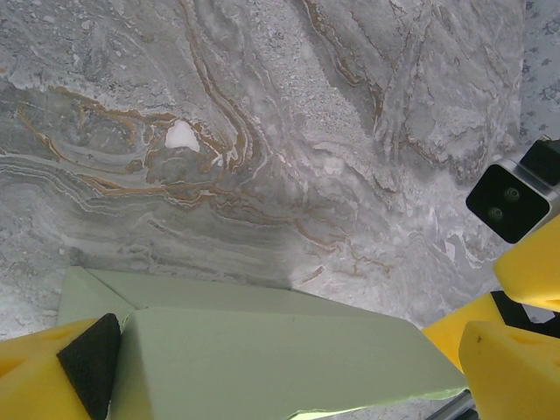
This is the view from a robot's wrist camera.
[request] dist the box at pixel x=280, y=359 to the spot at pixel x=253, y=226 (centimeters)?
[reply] Straight line: 14.0 cm.
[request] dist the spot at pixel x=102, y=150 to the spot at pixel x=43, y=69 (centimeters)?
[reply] Straight line: 4.4 cm.
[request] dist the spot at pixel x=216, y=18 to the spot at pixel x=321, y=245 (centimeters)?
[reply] Straight line: 18.2 cm.
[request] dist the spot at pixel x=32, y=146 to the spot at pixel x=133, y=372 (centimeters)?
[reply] Straight line: 13.3 cm.
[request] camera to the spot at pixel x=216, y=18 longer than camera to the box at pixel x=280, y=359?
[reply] yes
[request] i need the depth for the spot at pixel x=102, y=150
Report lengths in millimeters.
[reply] Somewhere near 180 mm.
